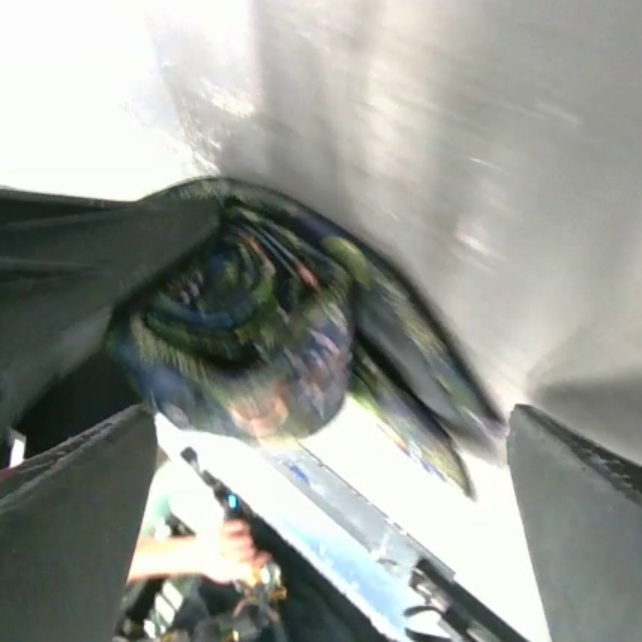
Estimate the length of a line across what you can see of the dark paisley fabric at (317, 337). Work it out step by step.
Actual size ≈ 6.2 cm
Endpoints: (291, 440), (344, 231)
Apparent size = √((344 - 291)² + (440 - 231)²) = 216 px
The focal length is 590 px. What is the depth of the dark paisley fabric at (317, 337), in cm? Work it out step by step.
Depth = focal length × actual size / apparent size = 590 × 6.2 / 216 = 16.9 cm
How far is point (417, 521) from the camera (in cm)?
30.9
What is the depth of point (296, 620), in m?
0.954
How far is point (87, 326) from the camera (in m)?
0.151
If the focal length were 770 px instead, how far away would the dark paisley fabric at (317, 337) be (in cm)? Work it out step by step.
Depth = focal length × actual size / apparent size = 770 × 6.2 / 216 = 22.1 cm
